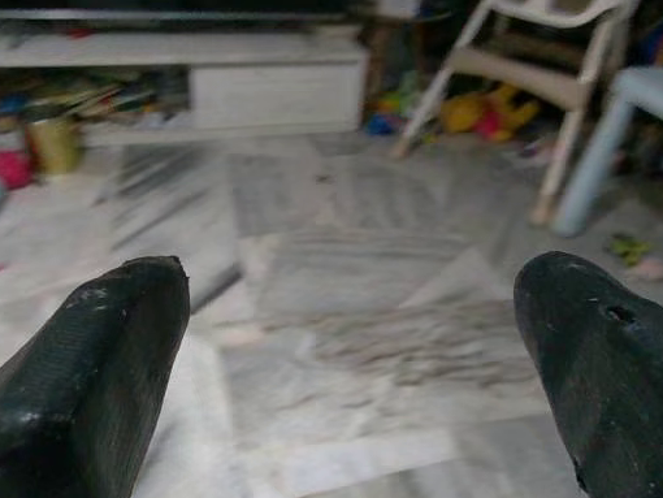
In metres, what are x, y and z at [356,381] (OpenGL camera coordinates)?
(0.047, -0.254, -1.007)

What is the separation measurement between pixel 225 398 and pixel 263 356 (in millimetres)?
117

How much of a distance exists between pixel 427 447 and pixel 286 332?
35.8cm

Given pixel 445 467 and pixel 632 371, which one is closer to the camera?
pixel 632 371

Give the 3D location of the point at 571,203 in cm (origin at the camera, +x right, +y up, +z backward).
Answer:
(62.6, 11.8, -139.7)

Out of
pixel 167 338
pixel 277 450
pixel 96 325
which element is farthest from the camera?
pixel 277 450

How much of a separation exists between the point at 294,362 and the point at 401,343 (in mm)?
226

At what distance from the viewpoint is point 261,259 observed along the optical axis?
1.266 m

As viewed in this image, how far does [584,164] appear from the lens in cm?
134.1

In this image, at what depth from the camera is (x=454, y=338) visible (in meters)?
1.120

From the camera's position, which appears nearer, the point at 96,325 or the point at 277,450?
the point at 96,325

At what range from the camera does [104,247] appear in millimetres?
1250

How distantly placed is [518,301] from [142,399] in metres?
0.073

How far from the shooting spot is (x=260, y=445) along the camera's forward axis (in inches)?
35.09

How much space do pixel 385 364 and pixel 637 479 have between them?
1.003 m

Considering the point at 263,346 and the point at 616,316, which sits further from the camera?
the point at 263,346

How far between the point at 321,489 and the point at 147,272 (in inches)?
33.47

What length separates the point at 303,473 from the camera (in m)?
0.861

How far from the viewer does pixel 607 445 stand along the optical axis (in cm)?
7.2

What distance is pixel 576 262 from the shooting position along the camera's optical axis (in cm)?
9.1

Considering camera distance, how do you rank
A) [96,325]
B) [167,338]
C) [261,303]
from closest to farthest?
[96,325], [167,338], [261,303]

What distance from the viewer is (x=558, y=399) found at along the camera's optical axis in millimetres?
85

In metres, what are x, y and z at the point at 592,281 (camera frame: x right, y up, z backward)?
(0.041, -0.005, -0.083)
